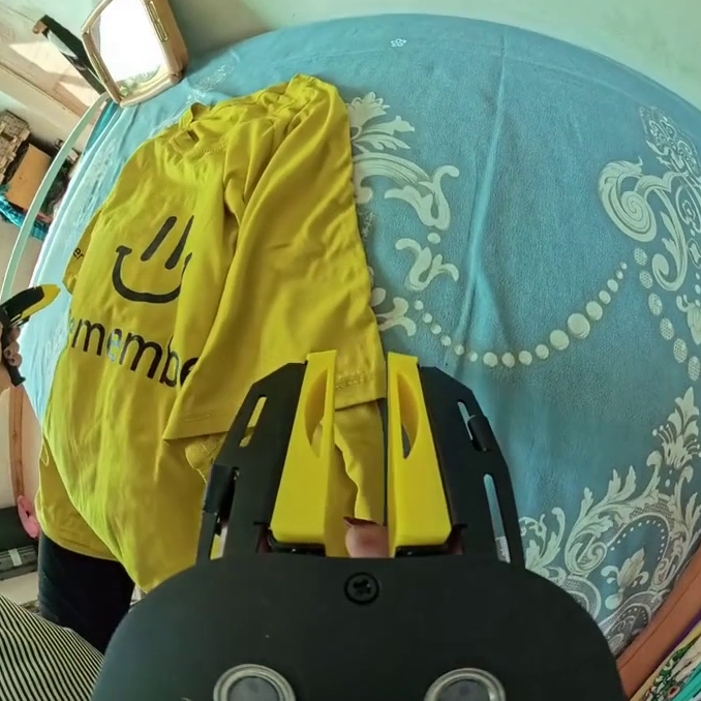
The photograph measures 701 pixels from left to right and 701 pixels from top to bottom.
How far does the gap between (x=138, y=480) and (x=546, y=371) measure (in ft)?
1.753

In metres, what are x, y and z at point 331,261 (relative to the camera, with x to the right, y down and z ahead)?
(-0.020, -0.091, 0.286)

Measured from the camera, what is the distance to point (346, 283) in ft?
0.907

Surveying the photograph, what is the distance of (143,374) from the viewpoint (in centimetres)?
35.9

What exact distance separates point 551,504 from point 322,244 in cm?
33.6

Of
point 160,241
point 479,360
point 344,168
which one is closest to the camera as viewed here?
point 479,360

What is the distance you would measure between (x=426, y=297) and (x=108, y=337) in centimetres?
51.1

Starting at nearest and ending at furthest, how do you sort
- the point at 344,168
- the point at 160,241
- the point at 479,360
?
the point at 479,360
the point at 344,168
the point at 160,241

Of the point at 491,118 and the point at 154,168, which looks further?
the point at 154,168

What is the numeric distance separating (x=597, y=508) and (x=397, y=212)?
353 millimetres

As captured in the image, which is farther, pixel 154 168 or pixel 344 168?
pixel 154 168

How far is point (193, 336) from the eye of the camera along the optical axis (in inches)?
12.83

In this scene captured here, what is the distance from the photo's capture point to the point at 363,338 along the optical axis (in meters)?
0.262

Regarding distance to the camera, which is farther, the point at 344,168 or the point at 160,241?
the point at 160,241

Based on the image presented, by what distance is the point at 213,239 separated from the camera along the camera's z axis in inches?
13.40

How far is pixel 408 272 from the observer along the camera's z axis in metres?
0.271

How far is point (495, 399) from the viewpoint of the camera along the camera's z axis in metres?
0.228

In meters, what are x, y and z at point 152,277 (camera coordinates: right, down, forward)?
(-0.302, -0.113, 0.378)

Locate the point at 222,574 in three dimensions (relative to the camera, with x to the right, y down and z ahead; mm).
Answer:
(-26, 44, 44)

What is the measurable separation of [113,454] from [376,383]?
0.453 meters

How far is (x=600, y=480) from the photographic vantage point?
18.3 cm

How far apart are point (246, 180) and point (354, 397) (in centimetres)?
31.5

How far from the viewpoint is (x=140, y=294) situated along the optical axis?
383mm
